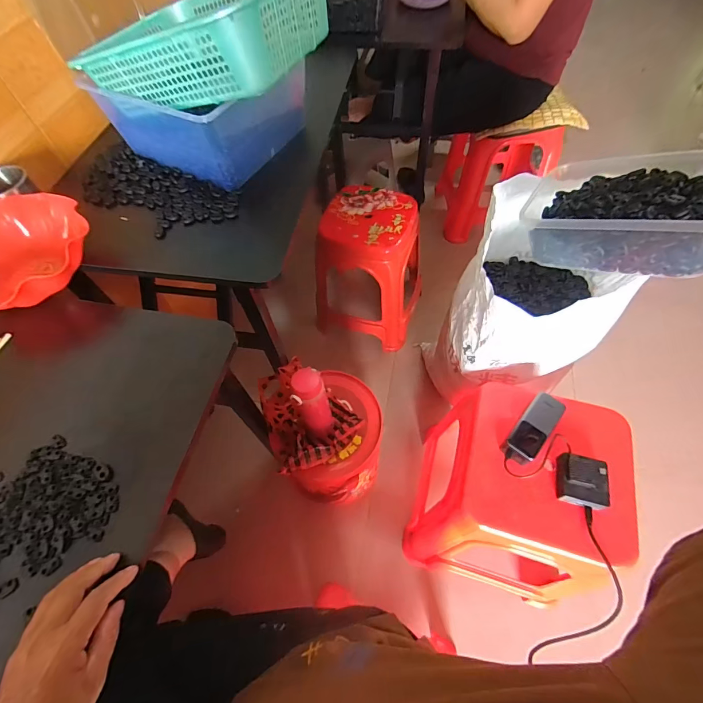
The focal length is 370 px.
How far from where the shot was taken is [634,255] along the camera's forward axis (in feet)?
1.613

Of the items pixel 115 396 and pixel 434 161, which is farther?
pixel 434 161

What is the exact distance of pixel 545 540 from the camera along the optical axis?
2.045 feet

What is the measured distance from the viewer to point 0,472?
1.456 ft

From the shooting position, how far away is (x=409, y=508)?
1067mm

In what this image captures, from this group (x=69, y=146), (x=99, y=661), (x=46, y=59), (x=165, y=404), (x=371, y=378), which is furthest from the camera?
(x=371, y=378)

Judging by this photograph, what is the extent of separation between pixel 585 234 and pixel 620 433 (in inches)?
15.80

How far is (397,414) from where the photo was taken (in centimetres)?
122.6

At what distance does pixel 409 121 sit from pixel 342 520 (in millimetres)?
1227

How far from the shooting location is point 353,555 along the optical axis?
41.14 inches

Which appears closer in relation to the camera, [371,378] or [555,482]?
[555,482]

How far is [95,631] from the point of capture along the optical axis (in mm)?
331

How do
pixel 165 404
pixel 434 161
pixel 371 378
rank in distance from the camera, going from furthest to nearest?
pixel 434 161 > pixel 371 378 > pixel 165 404

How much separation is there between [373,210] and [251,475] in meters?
0.878

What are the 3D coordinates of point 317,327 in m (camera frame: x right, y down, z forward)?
(-0.132, -0.094, 1.450)

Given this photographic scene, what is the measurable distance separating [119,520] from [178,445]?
94 mm

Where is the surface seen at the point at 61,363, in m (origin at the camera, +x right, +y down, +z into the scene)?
(-0.408, 0.017, 0.528)

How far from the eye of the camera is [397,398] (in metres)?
1.259

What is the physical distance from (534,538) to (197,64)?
0.885 meters

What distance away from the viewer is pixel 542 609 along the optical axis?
37.45 inches

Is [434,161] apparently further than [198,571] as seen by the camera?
Yes

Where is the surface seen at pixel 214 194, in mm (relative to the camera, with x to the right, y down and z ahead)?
(-246, -284, 676)

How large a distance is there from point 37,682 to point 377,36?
1.380 m
